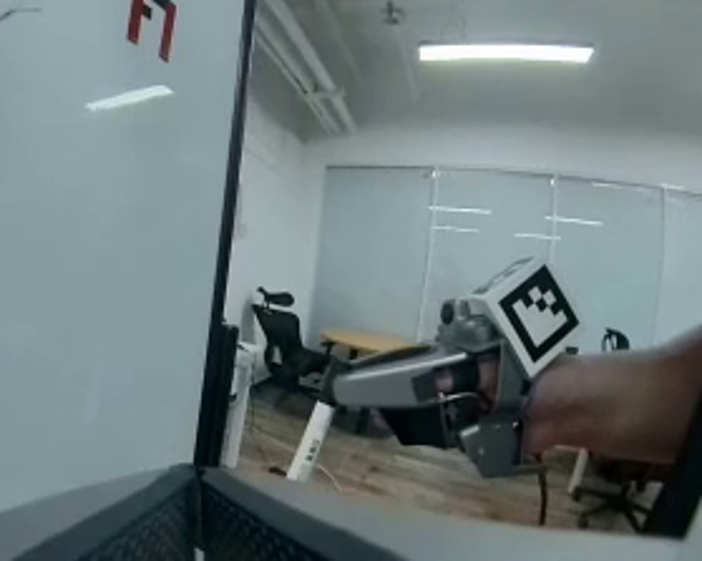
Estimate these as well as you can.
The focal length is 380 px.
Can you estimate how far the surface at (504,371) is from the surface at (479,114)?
403.8 centimetres.

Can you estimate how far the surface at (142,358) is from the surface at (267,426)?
287.6 centimetres.

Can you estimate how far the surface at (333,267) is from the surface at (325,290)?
23.8 centimetres.

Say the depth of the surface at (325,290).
390.7 centimetres.

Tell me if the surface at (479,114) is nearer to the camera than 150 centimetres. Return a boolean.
False

